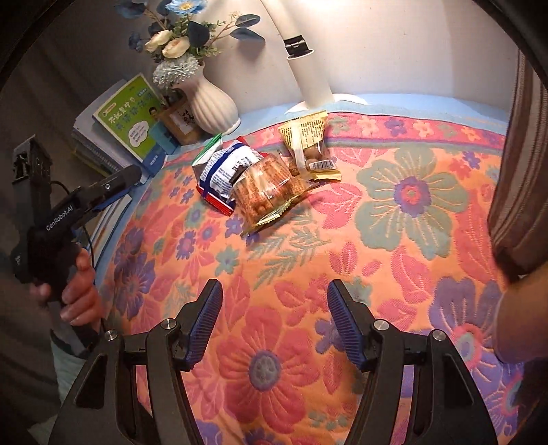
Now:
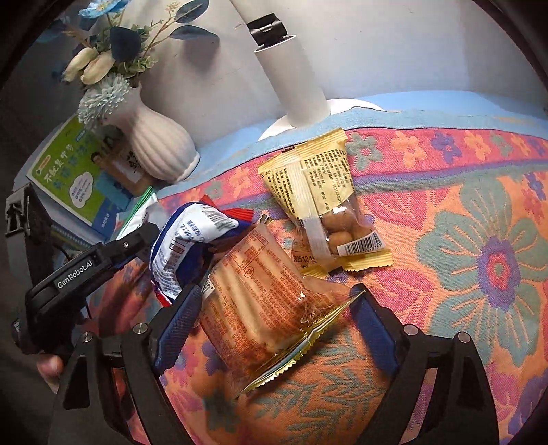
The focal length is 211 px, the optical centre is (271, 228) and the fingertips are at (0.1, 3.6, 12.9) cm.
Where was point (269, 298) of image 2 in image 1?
[273, 179]
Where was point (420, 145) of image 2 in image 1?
[376, 124]
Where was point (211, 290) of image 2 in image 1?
[243, 177]
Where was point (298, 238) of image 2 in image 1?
[292, 160]
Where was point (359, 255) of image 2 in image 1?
[321, 171]
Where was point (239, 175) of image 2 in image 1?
[267, 132]
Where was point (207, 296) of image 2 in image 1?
[241, 181]
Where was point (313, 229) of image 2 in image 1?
[298, 155]
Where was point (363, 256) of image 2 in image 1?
[323, 171]
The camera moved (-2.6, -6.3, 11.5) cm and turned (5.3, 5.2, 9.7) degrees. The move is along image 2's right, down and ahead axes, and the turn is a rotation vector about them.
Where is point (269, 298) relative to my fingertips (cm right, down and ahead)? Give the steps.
Same point in image 1: (273, 179)
Lens distortion: small
Without the rotation = (273, 179) rotated by (-5.3, -5.2, -9.7) degrees = (247, 201)
Disparity in y = 201 − 298 = -97 px
Pixels from centre = 201 − 228 = -27 px
Depth = (focal length × move down − pixels from centre × move ahead) / disparity = (211 × (-6.3) − (-27) × 11.5) / (-97) = (-1329.3 − (-310.5)) / (-97) = -1018.8 / (-97) = 10.5 cm
Right of the camera = (x − centre x) × depth / focal length = (269 − 271) × 10.5 / 211 = -0.1 cm
Down from the camera = (y − centre y) × depth / focal length = (298 − 228) × 10.5 / 211 = 3.5 cm
From the fingertips = (right, down, depth) − fingertips = (-0.1, 3.5, 10.5) − (0.1, 3.6, 12.9) = (-0.2, -0.1, -2.4) cm
Between the fingers? yes
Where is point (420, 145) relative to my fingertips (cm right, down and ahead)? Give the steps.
Same point in image 1: (376, 124)
Lens distortion: too large to triangulate
Depth ≈ 12.2 cm
Right of the camera ≈ 11.4 cm
Down from the camera ≈ -6.4 cm
From the fingertips = (right, down, depth) − fingertips = (11.4, -6.4, 12.2) − (0.1, 3.6, 12.9) = (11.3, -10.0, -0.7) cm
Between the fingers? no
